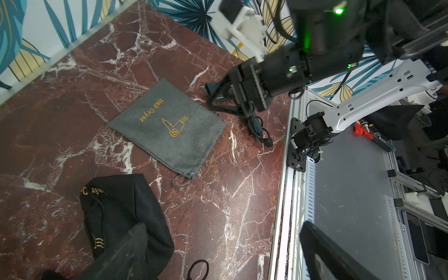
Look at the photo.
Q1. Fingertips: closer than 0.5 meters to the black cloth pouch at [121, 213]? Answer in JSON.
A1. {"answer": true}

